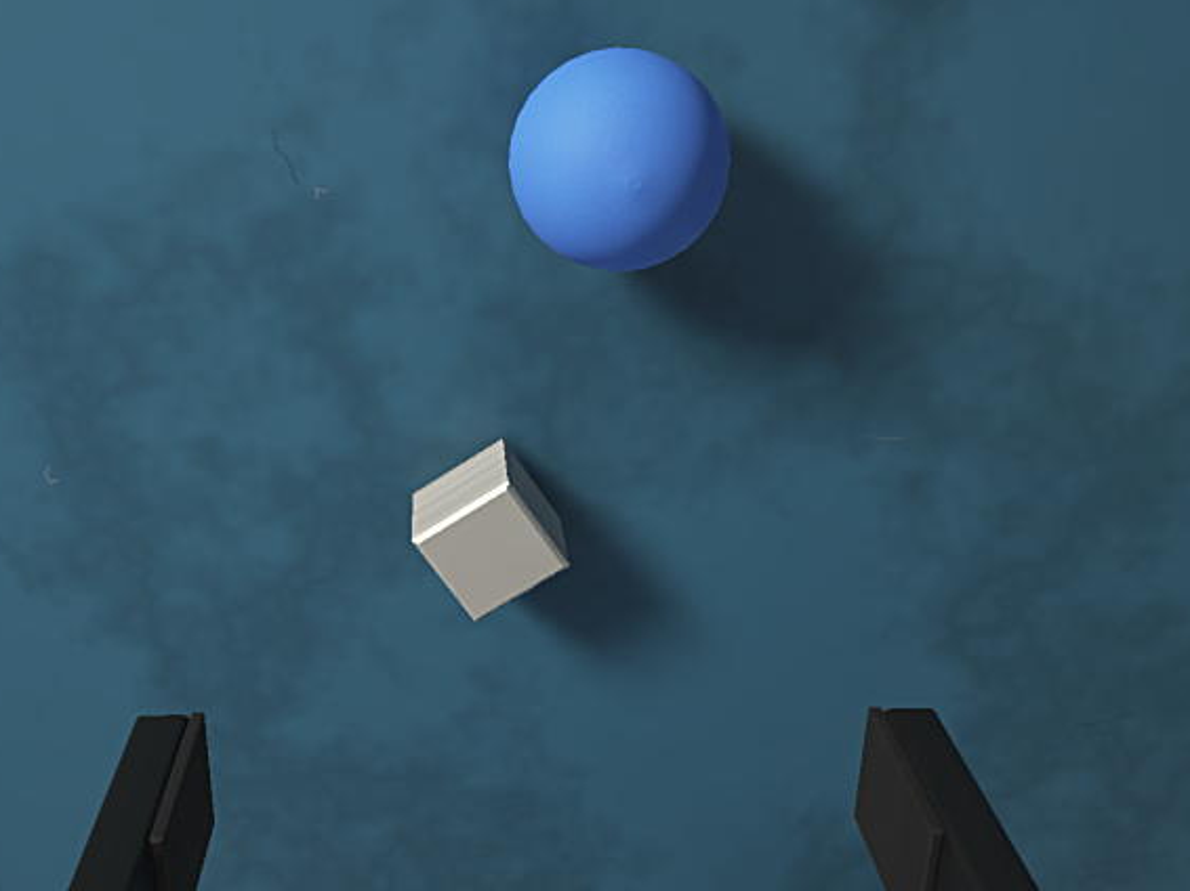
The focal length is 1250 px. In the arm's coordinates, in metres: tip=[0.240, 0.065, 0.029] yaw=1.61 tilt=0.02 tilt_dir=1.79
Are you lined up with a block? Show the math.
Block: at (488, 530)
Going straight down, the gripper lands at: (509, 526)
Gap right in the image ≈ -0.004 m
Gap up in the image ≈ -0.001 m
Image right, in the arm's axes = (cos(yaw), sin(yaw)) = (cos(1.61), sin(1.61)) = (-0.039, 0.999)
Image up, in the arm's axes = (-sin(yaw), cos(yaw)) = (-0.999, -0.039)
Move = gap right · image right + gap up · image up = -0.004 · (-0.039, 0.999) + (-0.001) · (-0.999, -0.039) = (0.001, -0.004) m
New position = tip + move = (0.240, 0.065) + (0.001, -0.004) = (0.241, 0.061) m
Distance to move = √(0.001² + (-0.004)²) = 0.004 m
Lined up (within 0.02 m)? 0.004 < 0.02, so yes
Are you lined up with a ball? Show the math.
Ball: at (619, 158)
Going straight down, the gripper lands at: (509, 526)
Gap right in the image ≈ 0.017 m
Gap up in the image ≈ 0.076 m
Image right, in the arm's axes = (cos(yaw), sin(yaw)) = (cos(1.61), sin(1.61)) = (-0.039, 0.999)
Image up, in the arm's axes = (-sin(yaw), cos(yaw)) = (-0.999, -0.039)
Move = gap right · image right + gap up · image up = 0.017 · (-0.039, 0.999) + 0.076 · (-0.999, -0.039) = (-0.077, 0.014) m
New position = tip + move = (0.240, 0.065) + (-0.077, 0.014) = (0.163, 0.079) m
Distance to move = √((-0.077)² + 0.014²) = 0.078 m
Lined up (within 0.02 m)? 0.078 ≥ 0.02, so no
